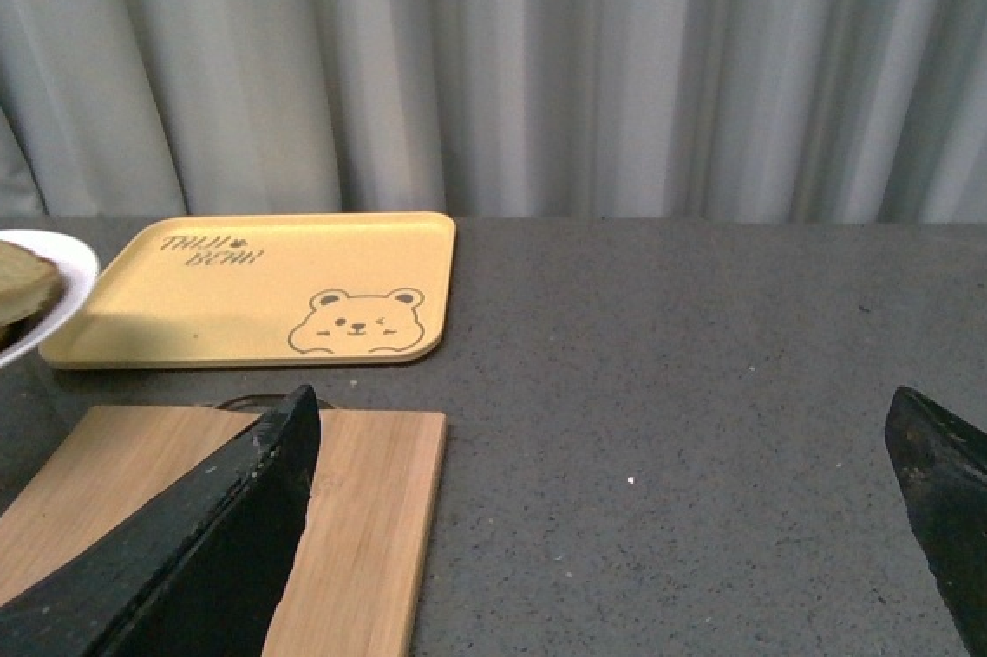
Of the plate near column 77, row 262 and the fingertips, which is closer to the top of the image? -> The plate near column 77, row 262 is closer to the top edge than the fingertips.
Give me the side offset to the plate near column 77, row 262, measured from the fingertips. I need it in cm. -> Estimate: 29.8 centimeters to the left.
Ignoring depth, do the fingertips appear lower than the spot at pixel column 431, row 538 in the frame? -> No.
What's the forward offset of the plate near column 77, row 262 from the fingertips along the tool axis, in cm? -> Something like 29.6 centimeters.
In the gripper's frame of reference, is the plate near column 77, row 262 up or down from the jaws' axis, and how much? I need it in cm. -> Move the gripper 15.6 centimeters down.
